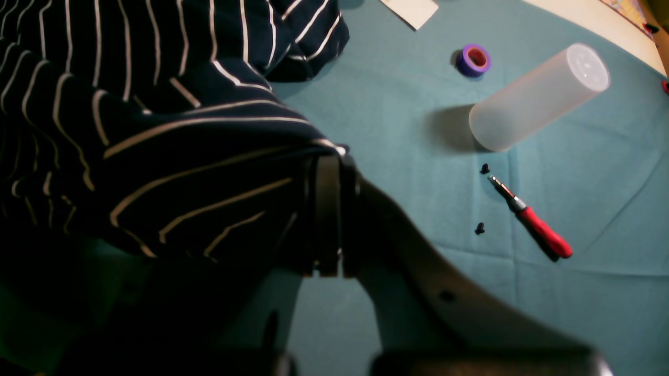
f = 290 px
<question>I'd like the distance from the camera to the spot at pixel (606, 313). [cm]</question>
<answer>around 39.5cm</answer>
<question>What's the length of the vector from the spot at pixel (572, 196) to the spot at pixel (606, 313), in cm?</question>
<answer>around 16.9cm</answer>
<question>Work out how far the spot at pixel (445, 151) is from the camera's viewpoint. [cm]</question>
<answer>around 39.0cm</answer>
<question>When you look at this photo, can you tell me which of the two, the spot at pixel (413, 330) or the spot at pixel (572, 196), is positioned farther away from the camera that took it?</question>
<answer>the spot at pixel (572, 196)</answer>
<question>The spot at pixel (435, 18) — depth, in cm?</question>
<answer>around 46.5cm</answer>
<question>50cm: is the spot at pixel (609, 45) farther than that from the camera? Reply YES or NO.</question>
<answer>YES</answer>
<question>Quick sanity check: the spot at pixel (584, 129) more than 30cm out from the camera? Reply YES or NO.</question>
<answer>YES</answer>
